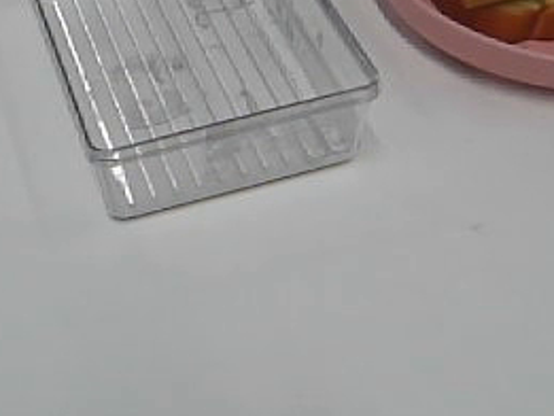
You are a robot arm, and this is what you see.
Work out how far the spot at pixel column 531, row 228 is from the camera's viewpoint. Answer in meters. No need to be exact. 0.48
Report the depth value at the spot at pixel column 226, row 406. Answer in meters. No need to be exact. 0.41
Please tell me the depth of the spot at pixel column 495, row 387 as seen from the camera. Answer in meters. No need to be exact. 0.42
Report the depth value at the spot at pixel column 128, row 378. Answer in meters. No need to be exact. 0.41
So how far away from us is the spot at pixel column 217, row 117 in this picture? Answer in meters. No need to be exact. 0.52
